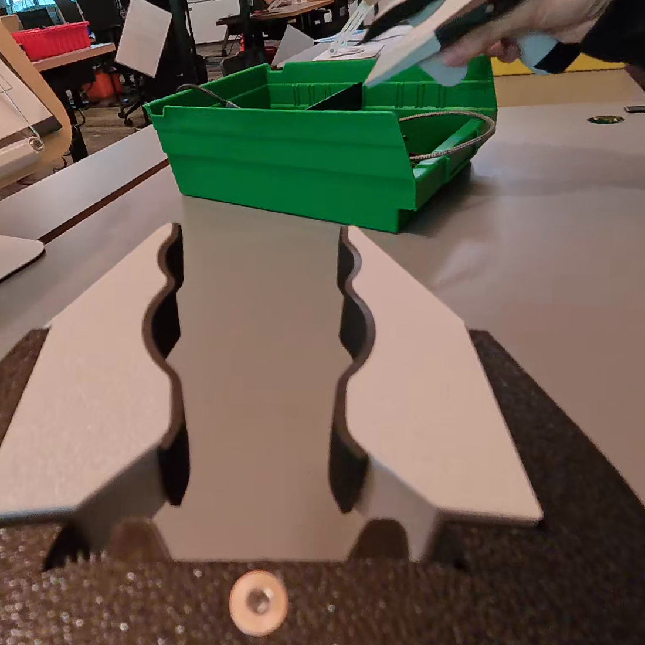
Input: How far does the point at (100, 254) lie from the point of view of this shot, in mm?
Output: Its depth is about 416mm.
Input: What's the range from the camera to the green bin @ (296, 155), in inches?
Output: Approximately 15.5in.
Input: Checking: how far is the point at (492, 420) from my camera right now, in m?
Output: Looks like 0.081m.
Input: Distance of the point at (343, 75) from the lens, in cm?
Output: Looks like 53.9cm.
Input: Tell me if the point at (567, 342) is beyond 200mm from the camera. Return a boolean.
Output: True
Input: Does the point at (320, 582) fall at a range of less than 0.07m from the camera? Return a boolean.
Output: True
